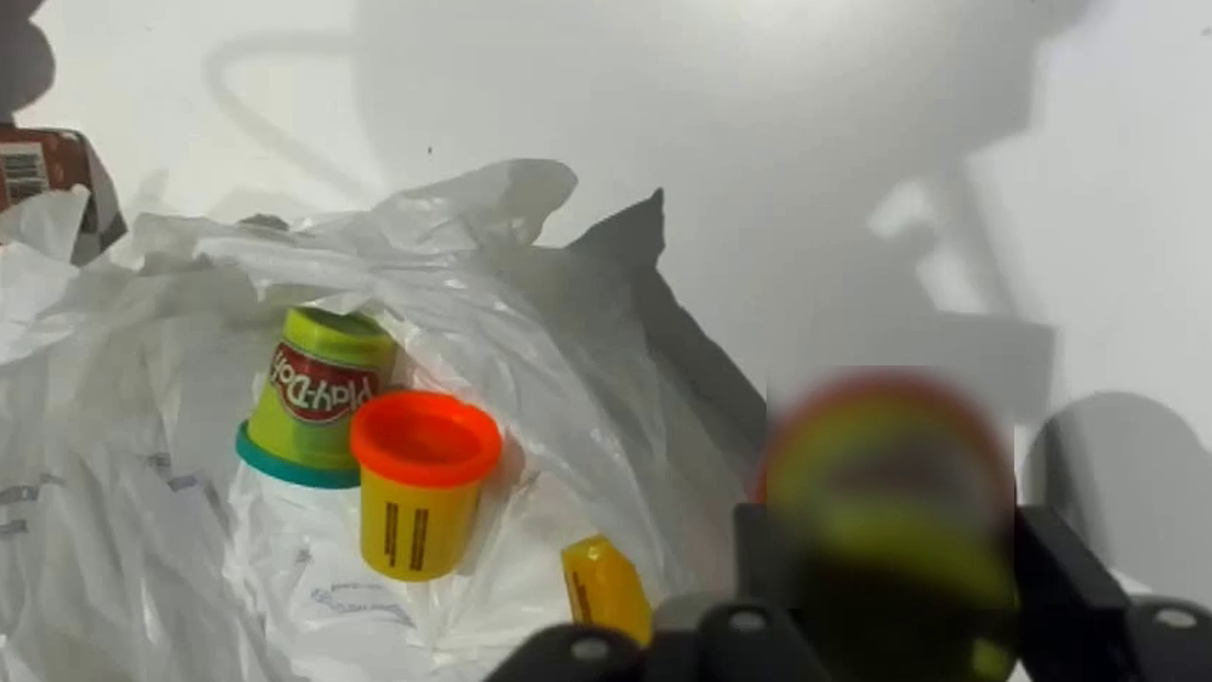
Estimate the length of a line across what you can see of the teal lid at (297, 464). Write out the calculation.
Physical span ≈ 4.3 cm
Endpoints: (237, 441), (354, 487)
Apparent span = √((354 − 237)² + (487 − 441)²) = 126 px
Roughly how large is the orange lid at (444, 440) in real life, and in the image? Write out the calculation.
Physical span ≈ 5.2 cm
Endpoints: (349, 433), (502, 445)
Apparent span = √((502 − 349)² + (445 − 433)²) = 153 px
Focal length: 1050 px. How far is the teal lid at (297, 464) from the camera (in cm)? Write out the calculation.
Depth = focal length × physical span / apparent span = 1050 × 4.3 / 126 = 35.8 cm
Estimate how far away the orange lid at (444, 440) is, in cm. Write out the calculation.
Depth = focal length × physical span / apparent span = 1050 × 5.2 / 153 = 35.7 cm
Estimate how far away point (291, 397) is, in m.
0.365
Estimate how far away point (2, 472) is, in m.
0.356
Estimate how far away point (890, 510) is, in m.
0.156
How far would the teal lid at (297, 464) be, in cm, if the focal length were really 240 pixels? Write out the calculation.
Depth = focal length × physical span / apparent span = 240 × 4.3 / 126 = 8.2 cm
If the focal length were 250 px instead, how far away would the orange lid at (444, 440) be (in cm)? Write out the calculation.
Depth = focal length × physical span / apparent span = 250 × 5.2 / 153 = 8.5 cm
